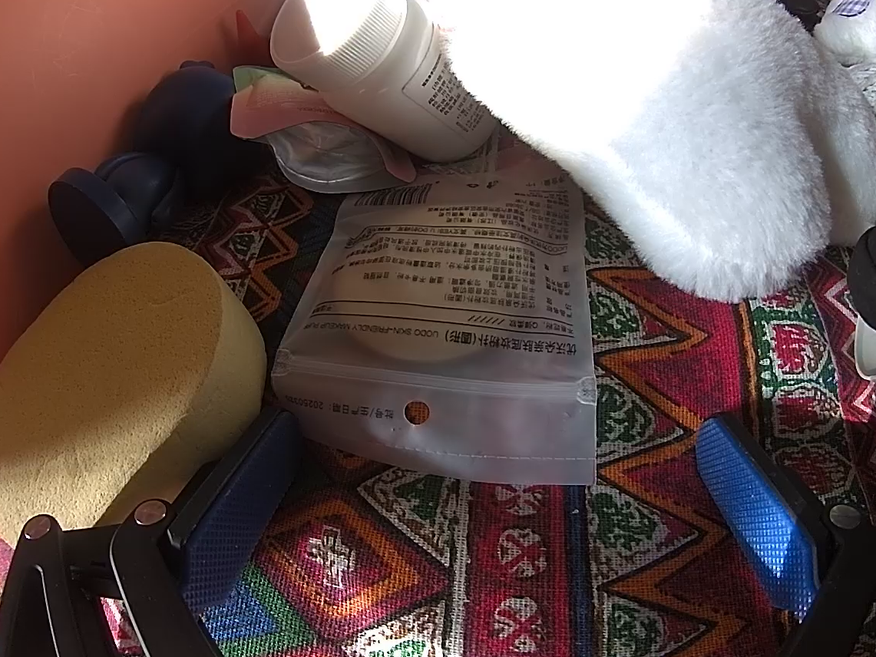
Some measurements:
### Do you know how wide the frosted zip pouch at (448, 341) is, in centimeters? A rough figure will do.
Around 8 cm, I'd say.

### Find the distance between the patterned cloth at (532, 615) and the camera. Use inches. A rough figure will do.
3 in, roughly.

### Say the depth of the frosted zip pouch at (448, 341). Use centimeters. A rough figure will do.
Estimated at 11 cm.

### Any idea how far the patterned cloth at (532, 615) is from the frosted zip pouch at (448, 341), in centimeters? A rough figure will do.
Best guess: 7 cm.

